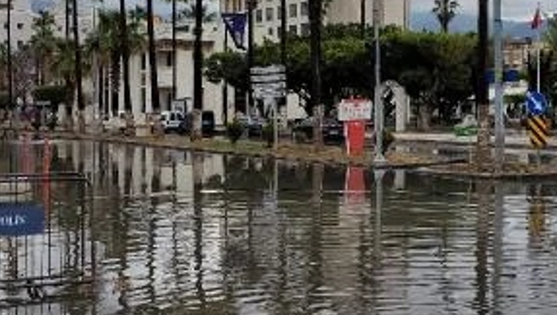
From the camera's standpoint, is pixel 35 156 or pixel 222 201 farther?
pixel 35 156

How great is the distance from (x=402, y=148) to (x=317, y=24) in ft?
31.6

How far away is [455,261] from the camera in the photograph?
552 inches

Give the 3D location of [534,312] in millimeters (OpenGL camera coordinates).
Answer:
(2539, -1529, -10583)

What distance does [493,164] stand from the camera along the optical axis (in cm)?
3240

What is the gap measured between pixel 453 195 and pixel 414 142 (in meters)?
37.9

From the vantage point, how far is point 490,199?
24.4 metres

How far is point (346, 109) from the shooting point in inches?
1612

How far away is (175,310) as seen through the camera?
10824mm

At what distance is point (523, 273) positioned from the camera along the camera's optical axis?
42.9 ft

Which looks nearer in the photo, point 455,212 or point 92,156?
point 455,212

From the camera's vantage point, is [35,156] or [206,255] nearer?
[206,255]

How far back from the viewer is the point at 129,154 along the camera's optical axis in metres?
50.1

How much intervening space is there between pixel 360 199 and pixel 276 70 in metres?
23.0

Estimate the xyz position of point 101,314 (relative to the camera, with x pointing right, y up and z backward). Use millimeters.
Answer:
(-1750, -1548, -10610)

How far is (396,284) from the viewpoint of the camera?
40.0 feet

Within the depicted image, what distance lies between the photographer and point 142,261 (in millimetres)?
14218

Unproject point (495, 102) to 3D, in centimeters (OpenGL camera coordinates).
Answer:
(694, 177, -3400)

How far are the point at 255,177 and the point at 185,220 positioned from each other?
42.2 feet

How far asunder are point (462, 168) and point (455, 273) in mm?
20505

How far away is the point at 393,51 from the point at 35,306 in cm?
6952

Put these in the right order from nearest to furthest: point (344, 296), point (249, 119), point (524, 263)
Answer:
1. point (344, 296)
2. point (524, 263)
3. point (249, 119)

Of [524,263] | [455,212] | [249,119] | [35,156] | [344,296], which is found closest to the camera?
[344,296]
